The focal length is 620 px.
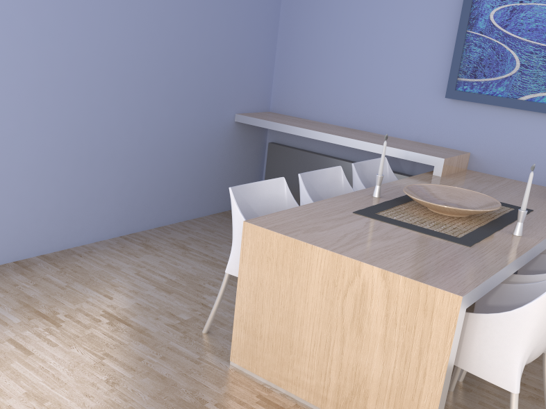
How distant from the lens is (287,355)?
2.67 meters

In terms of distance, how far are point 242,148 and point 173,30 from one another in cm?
127

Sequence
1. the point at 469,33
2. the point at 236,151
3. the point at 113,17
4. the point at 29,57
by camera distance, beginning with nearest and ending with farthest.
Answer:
1. the point at 29,57
2. the point at 113,17
3. the point at 469,33
4. the point at 236,151

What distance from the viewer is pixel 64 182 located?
3.94 metres

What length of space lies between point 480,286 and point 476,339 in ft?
0.66

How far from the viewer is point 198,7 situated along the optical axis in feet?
14.7

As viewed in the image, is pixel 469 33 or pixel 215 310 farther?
pixel 469 33

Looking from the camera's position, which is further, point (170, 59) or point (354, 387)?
point (170, 59)

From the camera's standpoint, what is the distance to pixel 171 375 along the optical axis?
9.04ft

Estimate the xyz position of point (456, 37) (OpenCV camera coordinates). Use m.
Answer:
(1.28, -1.16, 4.37)

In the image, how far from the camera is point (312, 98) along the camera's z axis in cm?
517

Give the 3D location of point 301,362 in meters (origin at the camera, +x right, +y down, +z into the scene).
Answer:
(0.12, 0.68, 2.63)

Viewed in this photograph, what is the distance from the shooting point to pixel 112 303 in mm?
3387

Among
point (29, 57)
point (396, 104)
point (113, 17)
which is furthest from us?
point (396, 104)

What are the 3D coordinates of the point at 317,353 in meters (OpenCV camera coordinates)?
(0.19, 0.63, 2.57)

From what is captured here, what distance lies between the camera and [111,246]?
4.21 metres

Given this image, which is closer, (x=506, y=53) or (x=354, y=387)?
(x=354, y=387)

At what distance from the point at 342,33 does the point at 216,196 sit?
1661mm

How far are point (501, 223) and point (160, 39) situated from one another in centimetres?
257

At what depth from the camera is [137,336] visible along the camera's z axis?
3.06 meters

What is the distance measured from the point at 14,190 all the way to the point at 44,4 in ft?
3.61

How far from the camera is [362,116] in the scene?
4909 mm

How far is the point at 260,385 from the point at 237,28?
3.06 m
